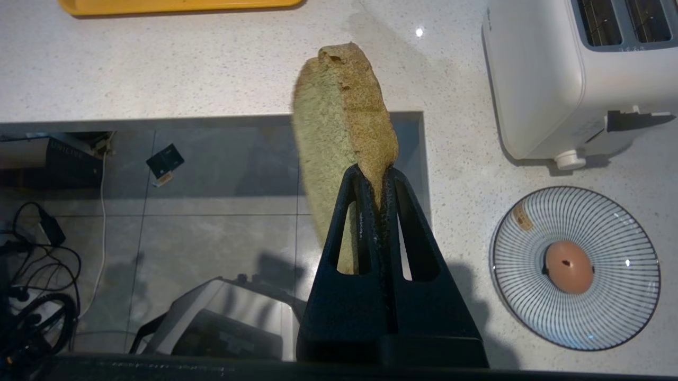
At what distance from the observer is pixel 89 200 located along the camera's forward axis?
132.5cm

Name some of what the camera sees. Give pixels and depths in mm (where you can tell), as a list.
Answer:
- toaster (540, 79): 334 mm
- egg (569, 267): 363 mm
- striped plate (625, 317): 374 mm
- bread (342, 127)

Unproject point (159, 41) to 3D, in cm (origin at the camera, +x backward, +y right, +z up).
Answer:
(-50.8, -27.2, 22.3)

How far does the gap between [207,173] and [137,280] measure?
0.46 meters

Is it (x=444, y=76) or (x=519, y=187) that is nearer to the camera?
(x=519, y=187)

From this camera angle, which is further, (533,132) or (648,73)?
(533,132)

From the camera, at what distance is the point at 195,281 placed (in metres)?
1.23

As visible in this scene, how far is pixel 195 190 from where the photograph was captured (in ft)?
4.33

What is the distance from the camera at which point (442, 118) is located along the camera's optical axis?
0.46m

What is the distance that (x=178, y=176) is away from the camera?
133.7 cm

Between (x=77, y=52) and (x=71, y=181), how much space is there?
0.95m

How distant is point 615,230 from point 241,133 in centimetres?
124.3

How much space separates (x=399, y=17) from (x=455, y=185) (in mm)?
263

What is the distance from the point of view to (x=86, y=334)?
120.7cm

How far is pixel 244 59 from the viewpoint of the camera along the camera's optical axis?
495 mm

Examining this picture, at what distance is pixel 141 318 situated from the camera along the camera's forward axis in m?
1.21

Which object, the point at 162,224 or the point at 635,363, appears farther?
the point at 162,224

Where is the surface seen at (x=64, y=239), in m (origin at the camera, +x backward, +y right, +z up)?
(-1.288, -1.056, -0.186)
